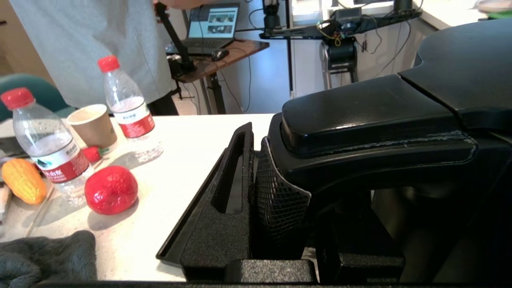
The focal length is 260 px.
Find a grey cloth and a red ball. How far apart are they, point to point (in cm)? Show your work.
Grey cloth: pixel (38, 258), depth: about 37.5 cm
Red ball: pixel (111, 185), depth: about 40.1 cm
Gap in the image plane: about 13.9 cm
Depth gap = 40.1 - 37.5 = 2.6 cm
Distance = sqrt(gap in the image plane^2 + depth gap^2) = sqrt(13.9^2 + 2.6^2) = 14.1 cm
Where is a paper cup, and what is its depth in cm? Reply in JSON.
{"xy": [89, 122], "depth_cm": 53.2}
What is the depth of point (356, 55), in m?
1.283
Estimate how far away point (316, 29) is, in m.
1.285
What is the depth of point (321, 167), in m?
0.067
